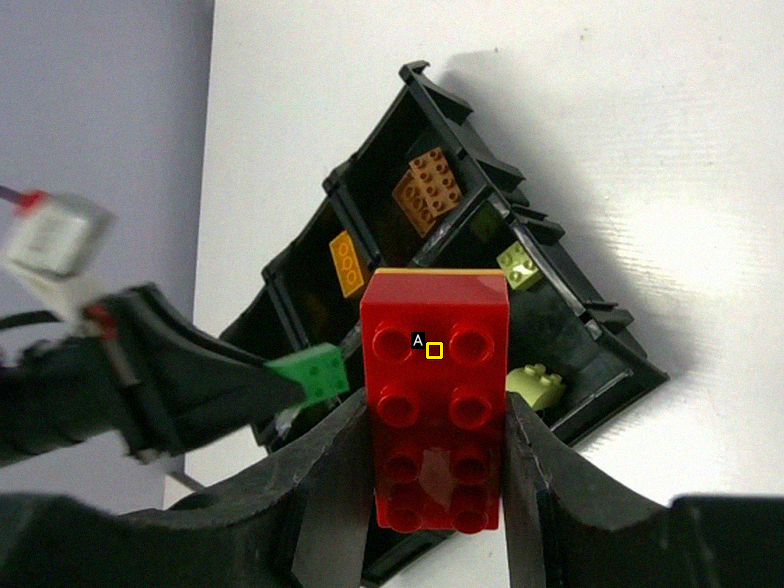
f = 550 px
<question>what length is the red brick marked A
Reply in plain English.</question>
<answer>Maybe 2.7 in.</answer>
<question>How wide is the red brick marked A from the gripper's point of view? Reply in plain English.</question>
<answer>The red brick marked A: about 1.3 in.</answer>
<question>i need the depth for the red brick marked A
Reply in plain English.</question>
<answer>Estimated at 4.9 in.</answer>
